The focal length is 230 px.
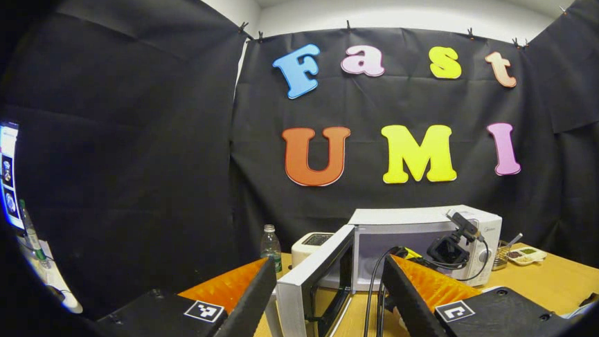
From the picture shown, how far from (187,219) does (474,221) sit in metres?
0.97

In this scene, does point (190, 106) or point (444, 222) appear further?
point (190, 106)

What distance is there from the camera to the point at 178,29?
0.71 m

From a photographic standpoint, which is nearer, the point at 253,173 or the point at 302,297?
the point at 302,297

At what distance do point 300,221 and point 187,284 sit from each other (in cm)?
62.1

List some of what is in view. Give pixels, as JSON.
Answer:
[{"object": "water bottle", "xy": [271, 247]}, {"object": "microwave oven", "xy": [421, 245]}, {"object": "wooden table", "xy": [552, 283]}, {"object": "oven door", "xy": [314, 293]}, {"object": "black cable", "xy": [379, 322]}]

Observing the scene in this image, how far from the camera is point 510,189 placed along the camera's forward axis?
2.139 ft

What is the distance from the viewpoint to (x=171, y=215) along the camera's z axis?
2.467 ft

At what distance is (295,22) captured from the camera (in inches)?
58.88

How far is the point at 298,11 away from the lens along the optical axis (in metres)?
1.52

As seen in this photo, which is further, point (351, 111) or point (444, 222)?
point (351, 111)

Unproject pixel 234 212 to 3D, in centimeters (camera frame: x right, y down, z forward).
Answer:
(-31.7, 24.0, 101.6)

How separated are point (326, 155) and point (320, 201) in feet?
0.76

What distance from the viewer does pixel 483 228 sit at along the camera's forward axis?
0.36m

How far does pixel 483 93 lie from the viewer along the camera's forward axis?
75.5 cm

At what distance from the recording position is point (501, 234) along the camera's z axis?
24.96 inches

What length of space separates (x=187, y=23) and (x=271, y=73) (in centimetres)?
57.0

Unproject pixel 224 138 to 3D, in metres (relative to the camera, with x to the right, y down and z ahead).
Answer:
(-0.356, -0.154, 0.995)
